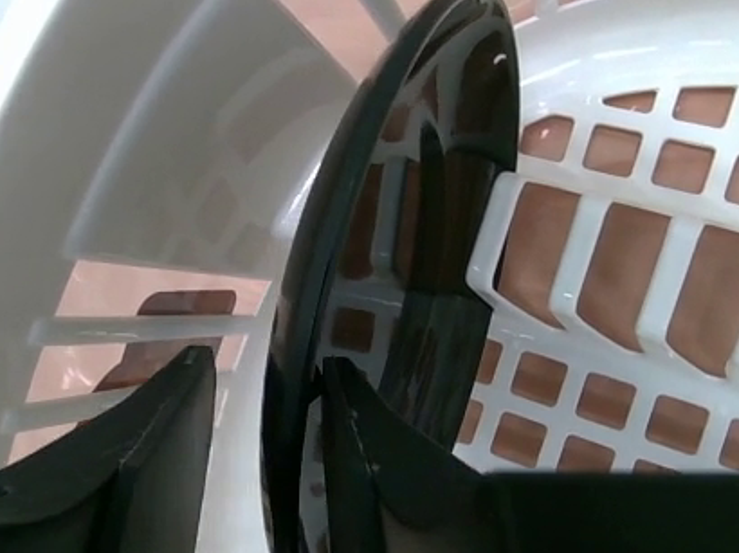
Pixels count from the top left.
Where along the depth axis is the spot at pixel (610, 199), counting from the camera, in centimeters?
Answer: 23.4 centimetres
The spot at pixel (15, 71) or the spot at pixel (408, 310): which one is nearer the camera?
Answer: the spot at pixel (15, 71)
Out of the spot at pixel (552, 271) and the spot at pixel (51, 388), which is closer in?
Answer: the spot at pixel (51, 388)
dist the spot at pixel (301, 103) to the spot at pixel (552, 271), in centimeters?
Answer: 9.8 centimetres
